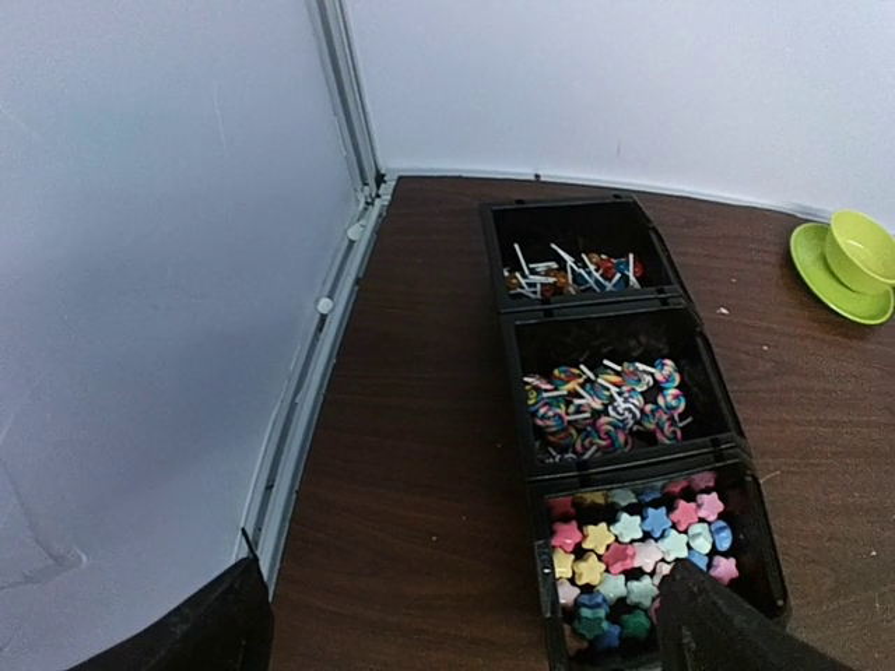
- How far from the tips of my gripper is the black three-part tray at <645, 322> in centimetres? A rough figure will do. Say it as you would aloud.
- twenty-nine centimetres
